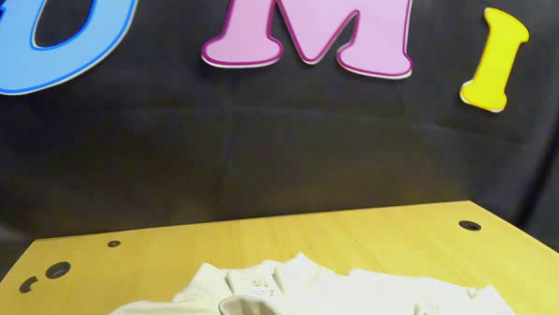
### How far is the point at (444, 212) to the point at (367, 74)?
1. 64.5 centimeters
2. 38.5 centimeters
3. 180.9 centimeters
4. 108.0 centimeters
2

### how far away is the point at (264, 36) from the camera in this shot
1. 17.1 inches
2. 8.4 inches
1

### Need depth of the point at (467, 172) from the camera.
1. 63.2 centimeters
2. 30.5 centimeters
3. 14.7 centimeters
1

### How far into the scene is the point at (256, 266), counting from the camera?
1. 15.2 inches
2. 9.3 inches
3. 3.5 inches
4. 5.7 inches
1

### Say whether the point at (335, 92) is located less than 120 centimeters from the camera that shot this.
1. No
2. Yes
2

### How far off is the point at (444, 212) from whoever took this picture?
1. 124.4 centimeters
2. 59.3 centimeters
2

